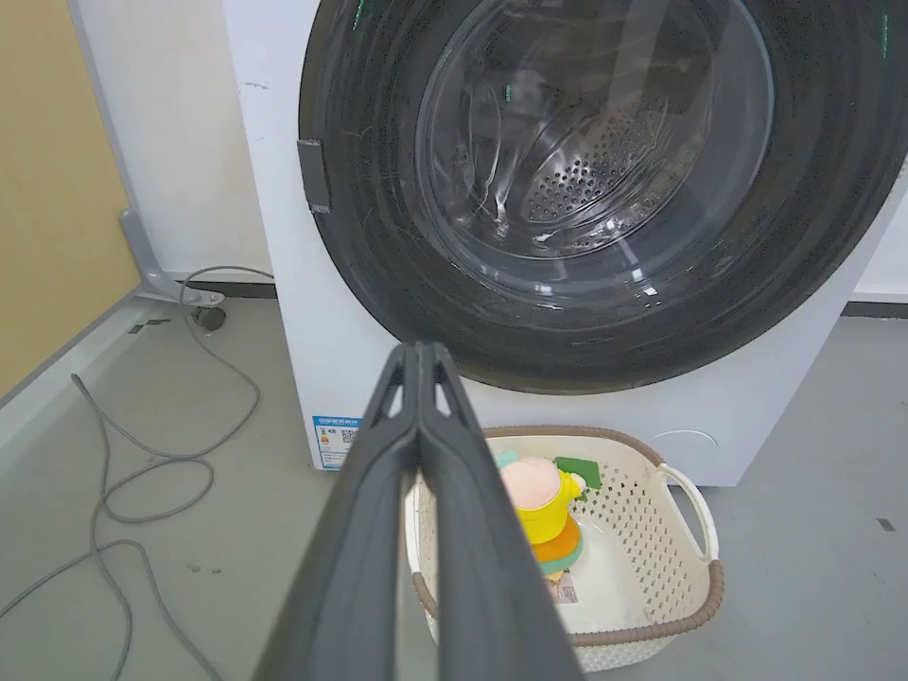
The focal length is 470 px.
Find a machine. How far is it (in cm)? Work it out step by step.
Location: (582, 183)
Opposite edges: (268, 242), (876, 242)
Span in pixels = 876 - 268 = 608 px
True span ≈ 58.9 cm
Depth = focal length * true span / span in pixels = 470 * 58.9 / 608 = 45.5 cm
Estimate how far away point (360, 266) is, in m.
0.441
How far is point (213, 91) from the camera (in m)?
0.886
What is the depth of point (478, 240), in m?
0.487
